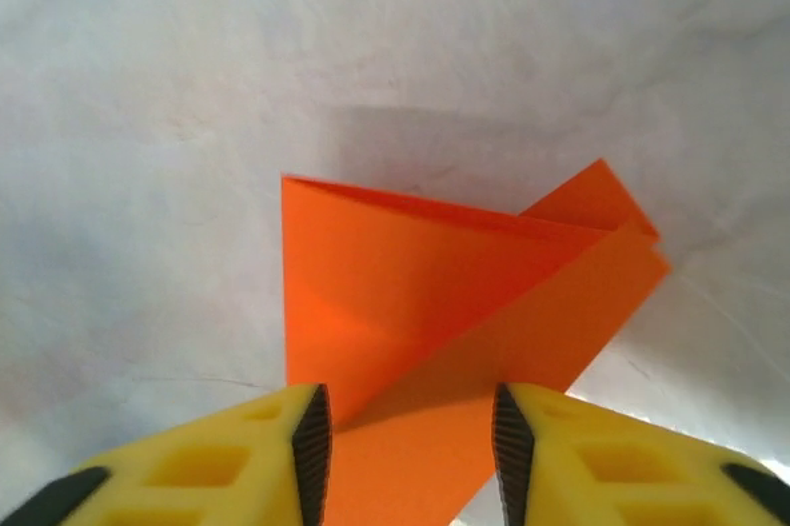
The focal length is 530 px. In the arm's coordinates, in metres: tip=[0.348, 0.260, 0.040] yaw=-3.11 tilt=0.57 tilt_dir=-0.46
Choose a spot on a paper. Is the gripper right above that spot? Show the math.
Paper: pixel (423, 303)
Spot straight below the gripper: (445, 376)
Error right in the image ~ -0.011 m
Error up in the image ~ 0.010 m
Image right, in the arm's axes = (cos(yaw), sin(yaw)) = (cos(-3.11), sin(-3.11)) = (-1.000, -0.032)
Image up, in the arm's axes = (-sin(yaw), cos(yaw)) = (0.032, -1.000)
Move = error right * image right + error up * image up = -0.011 * (-1.000, -0.032) + 0.010 * (0.032, -1.000) = (0.011, -0.010) m
Target = tip + move = (0.348, 0.260) + (0.011, -0.010) = (0.359, 0.250) m
Distance to move = sqrt(0.011**2 + (-0.010)**2) = 0.015 m
Lined up (within 0.02 m)? 0.015 < 0.02, so yes
